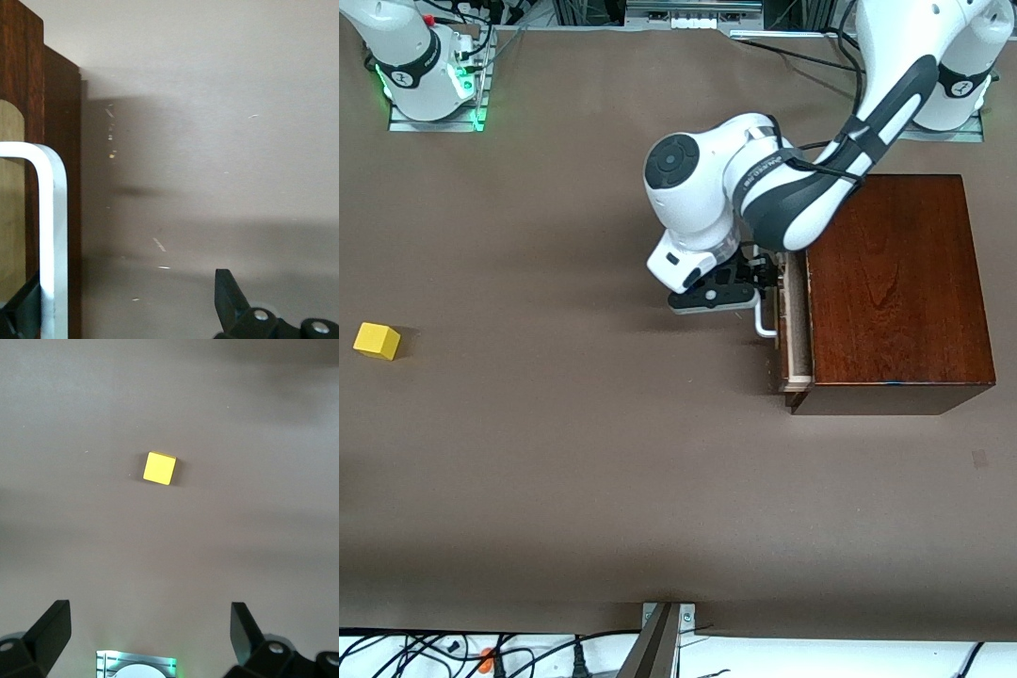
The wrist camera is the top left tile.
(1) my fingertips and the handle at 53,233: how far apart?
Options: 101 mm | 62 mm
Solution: 62 mm
